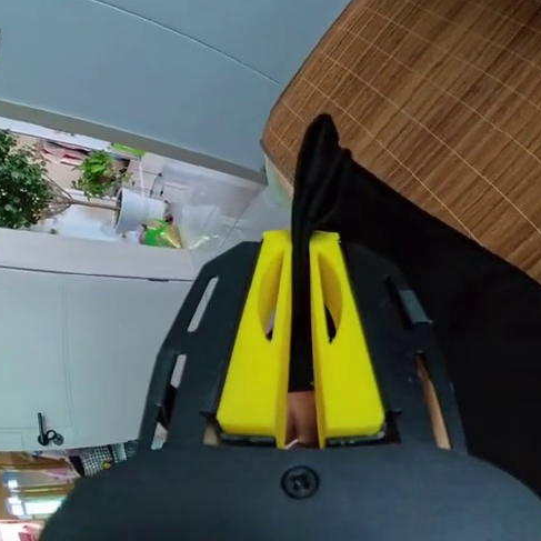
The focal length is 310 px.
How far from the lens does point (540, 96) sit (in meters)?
0.232

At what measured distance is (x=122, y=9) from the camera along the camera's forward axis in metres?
0.715

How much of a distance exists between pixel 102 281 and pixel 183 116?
1.108 metres

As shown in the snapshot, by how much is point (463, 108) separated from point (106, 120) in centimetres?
119.7

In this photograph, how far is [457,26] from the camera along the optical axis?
30.2 centimetres

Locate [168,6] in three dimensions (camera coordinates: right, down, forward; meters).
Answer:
(-0.366, -0.846, 0.763)

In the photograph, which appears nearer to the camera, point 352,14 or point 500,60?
point 500,60

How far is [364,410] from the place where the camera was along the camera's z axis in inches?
2.50

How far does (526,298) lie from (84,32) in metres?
1.279

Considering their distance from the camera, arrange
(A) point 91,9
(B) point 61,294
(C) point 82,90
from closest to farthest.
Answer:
(A) point 91,9 → (C) point 82,90 → (B) point 61,294

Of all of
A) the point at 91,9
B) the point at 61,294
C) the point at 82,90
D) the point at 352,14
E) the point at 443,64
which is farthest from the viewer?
the point at 61,294

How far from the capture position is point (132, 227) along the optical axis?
2476mm

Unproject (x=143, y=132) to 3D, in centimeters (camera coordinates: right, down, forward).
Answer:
(-52.8, -54.6, 113.8)

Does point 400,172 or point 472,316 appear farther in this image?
point 400,172

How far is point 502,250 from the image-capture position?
0.280 meters

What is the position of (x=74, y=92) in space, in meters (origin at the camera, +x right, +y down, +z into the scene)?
(-0.721, -0.609, 0.883)

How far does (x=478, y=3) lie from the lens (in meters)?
0.271

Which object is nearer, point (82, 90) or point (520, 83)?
point (520, 83)

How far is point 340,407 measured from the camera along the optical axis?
6.5 centimetres

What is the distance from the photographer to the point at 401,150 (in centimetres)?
38.3

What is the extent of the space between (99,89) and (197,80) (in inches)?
14.57

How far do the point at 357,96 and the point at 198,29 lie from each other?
2.636 feet

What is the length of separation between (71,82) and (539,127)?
50.35 inches
